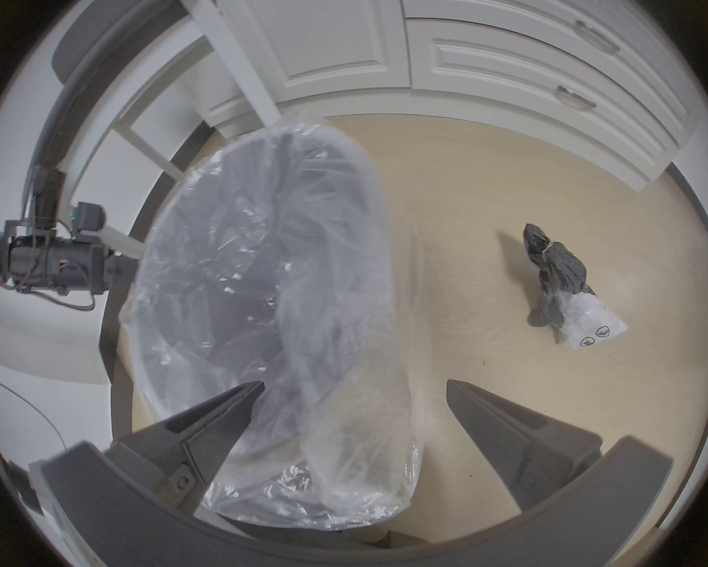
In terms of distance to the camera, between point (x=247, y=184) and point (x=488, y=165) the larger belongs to point (x=488, y=165).
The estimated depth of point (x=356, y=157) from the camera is 0.094 m.
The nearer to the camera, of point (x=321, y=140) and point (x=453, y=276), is point (x=321, y=140).
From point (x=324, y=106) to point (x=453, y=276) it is 0.611 m.
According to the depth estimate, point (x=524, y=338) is 0.242 m from the camera.
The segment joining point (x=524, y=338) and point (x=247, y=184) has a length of 0.412 m.
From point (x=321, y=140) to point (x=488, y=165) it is 0.427 m.
